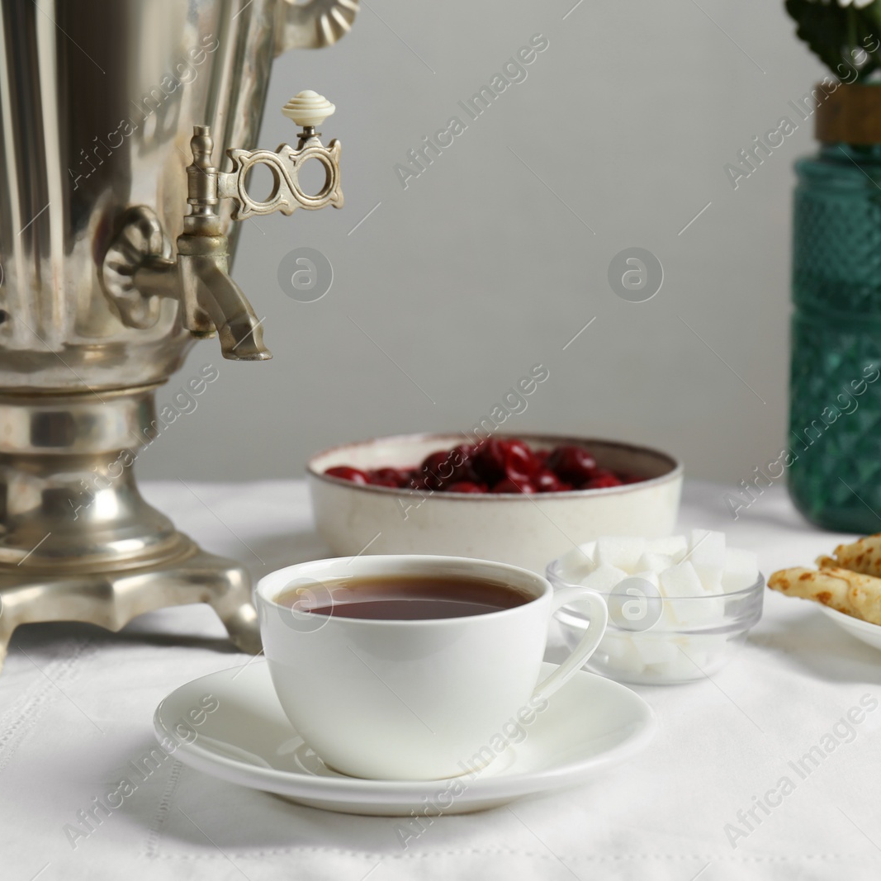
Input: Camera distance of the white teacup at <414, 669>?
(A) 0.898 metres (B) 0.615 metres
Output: B
